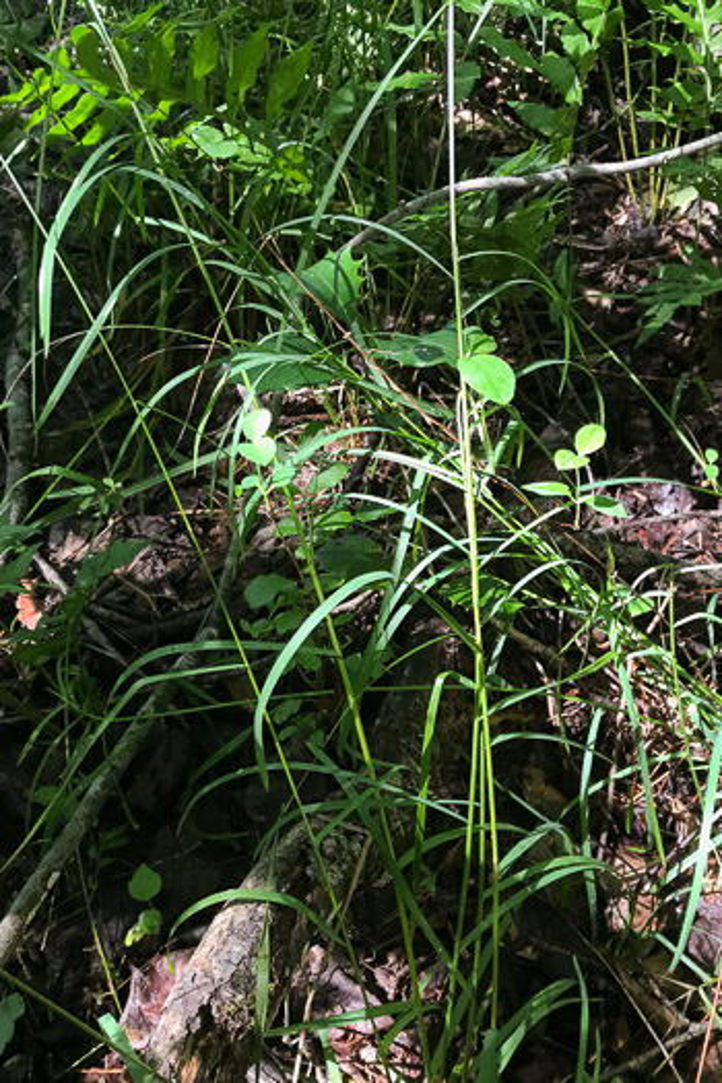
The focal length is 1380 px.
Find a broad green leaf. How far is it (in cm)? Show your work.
Position in the image: (434, 347)
Edge pixels: (384, 351), (496, 343)
Apparent size = √((496 − 384)² + (351 − 343)²) = 112 px
Physical size ≈ 9.5 cm
Depth = focal length × physical size / apparent size = 1380 × 9.5 / 112 = 117.1 cm
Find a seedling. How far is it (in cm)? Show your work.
Position in the image: (576, 465)
Edge pixels: (578, 430), (578, 524)
Apparent size = 524 − 430 = 94 px
Physical size ≈ 7.7 cm
Depth = focal length × physical size / apparent size = 1380 × 7.7 / 94 = 113.0 cm
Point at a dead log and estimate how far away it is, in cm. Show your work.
Position in the image: (293, 871)
Edge pixels: (174, 1077), (458, 644)
Apparent size = √((458 − 174)² + (1077 − 644)²) = 518 px
Physical size ≈ 39.4 cm
Depth = focal length × physical size / apparent size = 1380 × 39.4 / 518 = 105.0 cm
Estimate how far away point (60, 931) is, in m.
1.186
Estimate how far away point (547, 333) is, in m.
1.569
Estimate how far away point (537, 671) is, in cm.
131.8
